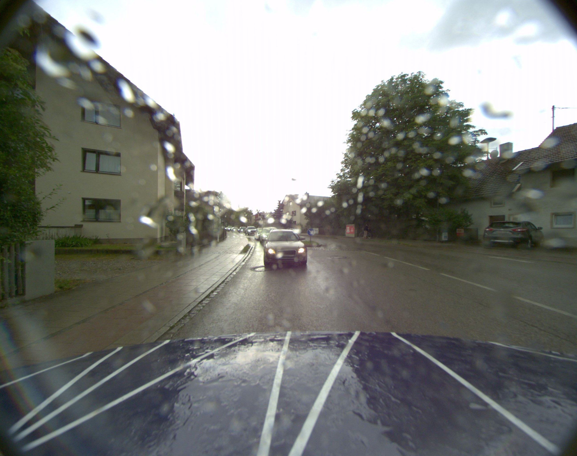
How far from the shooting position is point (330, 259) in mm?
9786

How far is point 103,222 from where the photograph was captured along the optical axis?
490 inches

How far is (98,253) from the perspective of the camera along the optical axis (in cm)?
917

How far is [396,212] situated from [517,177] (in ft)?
28.3

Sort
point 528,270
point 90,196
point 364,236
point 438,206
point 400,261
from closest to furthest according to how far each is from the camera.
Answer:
point 528,270 → point 400,261 → point 90,196 → point 438,206 → point 364,236

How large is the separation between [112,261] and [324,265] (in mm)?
9186

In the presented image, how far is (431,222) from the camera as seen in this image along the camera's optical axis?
15211 millimetres

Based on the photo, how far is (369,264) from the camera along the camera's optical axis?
8474 mm

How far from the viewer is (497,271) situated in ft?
22.0

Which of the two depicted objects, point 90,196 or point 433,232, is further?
point 433,232

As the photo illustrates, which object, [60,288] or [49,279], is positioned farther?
[60,288]

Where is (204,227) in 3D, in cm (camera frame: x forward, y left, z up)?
(1979, 830, 27)

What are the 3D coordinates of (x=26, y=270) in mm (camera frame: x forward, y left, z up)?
(3956, 5144, -781)

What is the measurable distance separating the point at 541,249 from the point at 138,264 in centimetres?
2184

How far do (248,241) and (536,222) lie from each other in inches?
906

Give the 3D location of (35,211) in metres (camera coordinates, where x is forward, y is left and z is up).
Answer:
(4.14, 5.19, 0.38)

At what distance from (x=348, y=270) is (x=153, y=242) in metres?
12.6

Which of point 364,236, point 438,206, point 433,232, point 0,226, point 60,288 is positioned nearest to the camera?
point 0,226

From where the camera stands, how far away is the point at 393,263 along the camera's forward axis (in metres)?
8.51

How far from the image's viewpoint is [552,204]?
13042mm

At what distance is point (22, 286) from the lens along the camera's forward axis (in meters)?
3.88

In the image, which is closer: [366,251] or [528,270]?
[528,270]

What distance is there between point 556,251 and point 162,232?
81.6 ft
